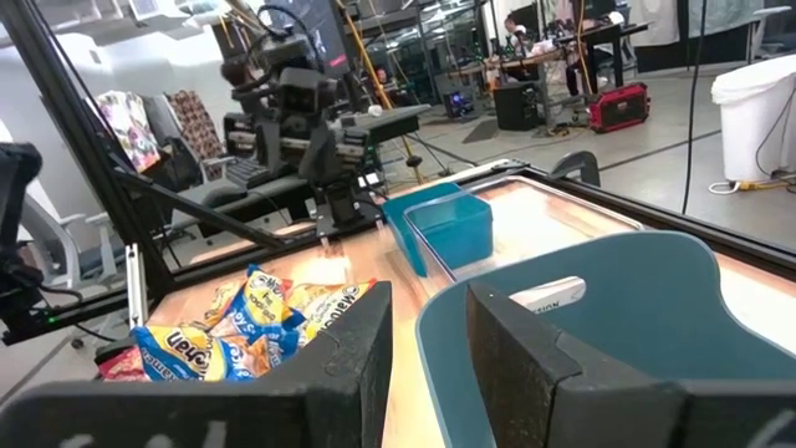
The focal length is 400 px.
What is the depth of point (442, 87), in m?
5.304
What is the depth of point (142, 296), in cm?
66.1
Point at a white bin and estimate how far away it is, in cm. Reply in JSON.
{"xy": [755, 105], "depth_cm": 206.3}
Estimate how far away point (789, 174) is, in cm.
216.9
